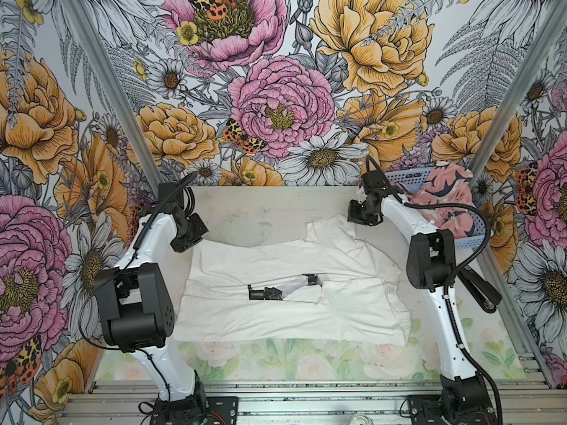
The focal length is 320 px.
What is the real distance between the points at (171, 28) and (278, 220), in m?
0.647
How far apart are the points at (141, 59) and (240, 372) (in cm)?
89.7
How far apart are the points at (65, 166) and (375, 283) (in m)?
0.881
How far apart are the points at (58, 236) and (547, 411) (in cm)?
124.4
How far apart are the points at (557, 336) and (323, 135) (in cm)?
88.1
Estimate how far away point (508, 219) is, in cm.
102.1
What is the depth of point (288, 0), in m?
0.800
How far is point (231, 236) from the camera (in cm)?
109.7
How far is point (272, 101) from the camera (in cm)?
99.9
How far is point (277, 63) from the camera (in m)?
0.916
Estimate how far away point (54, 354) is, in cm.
73.2
